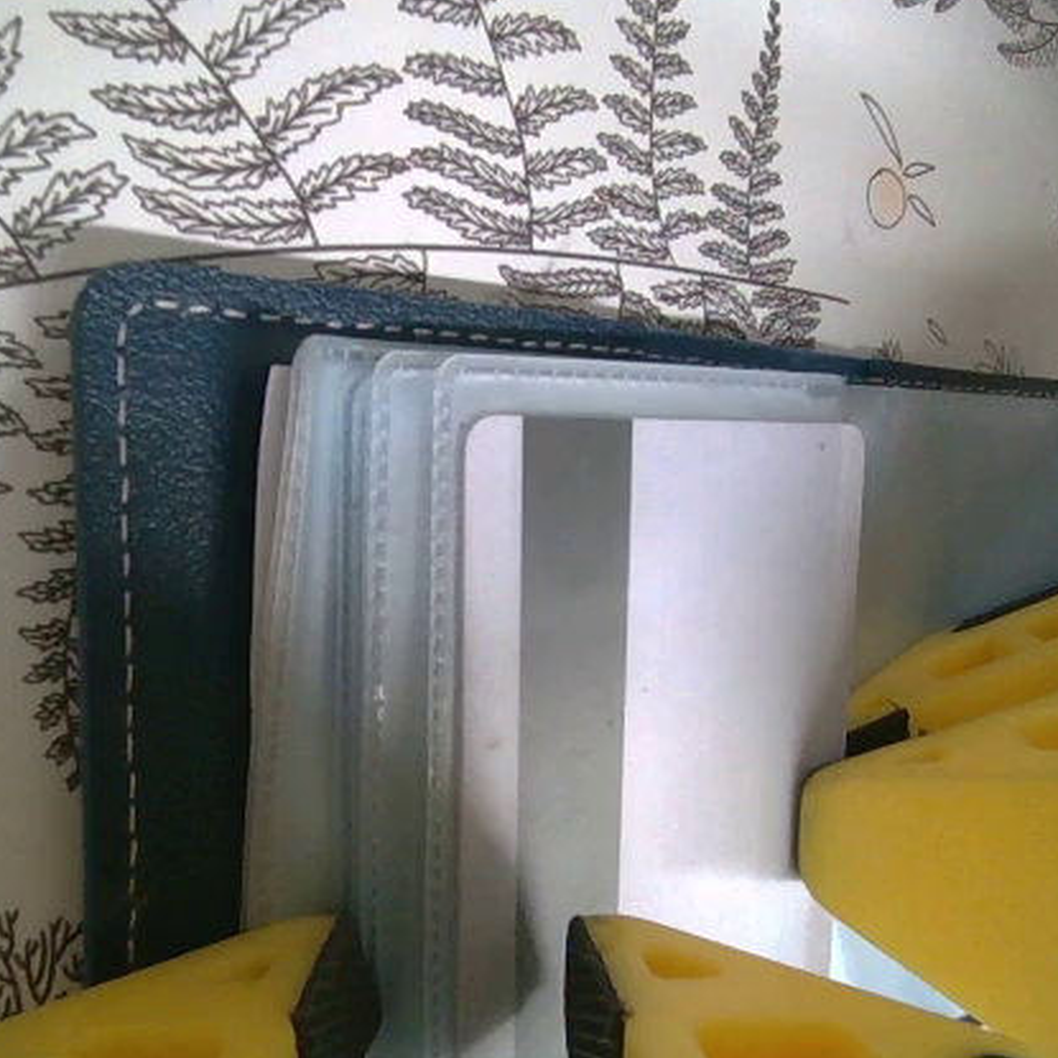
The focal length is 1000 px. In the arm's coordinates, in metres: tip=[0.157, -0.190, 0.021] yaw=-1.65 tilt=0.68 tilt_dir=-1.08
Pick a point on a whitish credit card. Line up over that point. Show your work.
Whitish credit card: at (715, 646)
Spot straight below the gripper: (460, 959)
Offset right in the picture ≈ 0.031 m
Offset up in the picture ≈ 0.027 m
Picture right, in the arm's axes = (cos(yaw), sin(yaw)) = (cos(-1.65), sin(-1.65)) = (-0.079, -0.997)
Picture up, in the arm's axes = (-sin(yaw), cos(yaw)) = (0.997, -0.079)
Move = offset right · picture right + offset up · picture up = 0.031 · (-0.079, -0.997) + 0.027 · (0.997, -0.079) = (0.024, -0.033) m
New position = tip + move = (0.157, -0.190) + (0.024, -0.033) = (0.181, -0.223) m
Distance to move = √(0.024² + (-0.033)²) = 0.041 m
Already lined up (within 0.02 m)? 0.041 ≥ 0.02, so no
